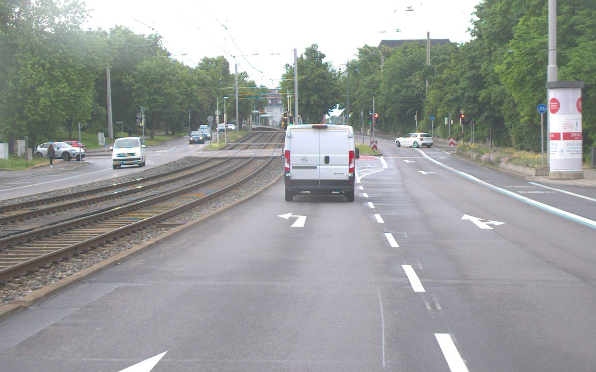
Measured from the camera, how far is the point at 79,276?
46.1 ft

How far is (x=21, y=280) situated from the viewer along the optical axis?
14.3m

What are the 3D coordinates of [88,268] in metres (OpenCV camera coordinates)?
(-2.60, 1.02, 15.09)

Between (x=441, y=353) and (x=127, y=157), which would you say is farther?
(x=127, y=157)

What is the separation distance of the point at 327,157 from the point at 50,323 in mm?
23202

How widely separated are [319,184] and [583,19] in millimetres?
36134

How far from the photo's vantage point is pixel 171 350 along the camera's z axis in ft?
31.1

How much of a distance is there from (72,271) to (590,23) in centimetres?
5487

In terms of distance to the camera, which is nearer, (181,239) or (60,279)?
(60,279)

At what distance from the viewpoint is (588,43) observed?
222ft

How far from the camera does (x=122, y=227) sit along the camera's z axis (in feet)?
81.3

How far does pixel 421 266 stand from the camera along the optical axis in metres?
16.3

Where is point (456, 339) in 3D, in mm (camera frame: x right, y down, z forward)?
(1315, 1272, 10117)

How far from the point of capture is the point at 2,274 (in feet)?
52.5

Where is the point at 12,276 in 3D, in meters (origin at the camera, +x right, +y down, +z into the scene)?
(-3.40, 1.06, 14.47)

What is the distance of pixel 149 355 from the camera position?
9.26 m

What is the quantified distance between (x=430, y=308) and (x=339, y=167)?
21727mm

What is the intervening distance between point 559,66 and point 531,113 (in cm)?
1055

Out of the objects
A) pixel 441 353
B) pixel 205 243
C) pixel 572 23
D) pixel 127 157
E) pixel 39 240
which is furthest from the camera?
pixel 127 157

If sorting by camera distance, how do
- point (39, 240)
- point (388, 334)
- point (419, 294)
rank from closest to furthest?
point (388, 334), point (419, 294), point (39, 240)

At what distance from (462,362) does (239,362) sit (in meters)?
1.65

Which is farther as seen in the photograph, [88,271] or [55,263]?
[55,263]

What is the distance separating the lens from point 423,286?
14.0 m
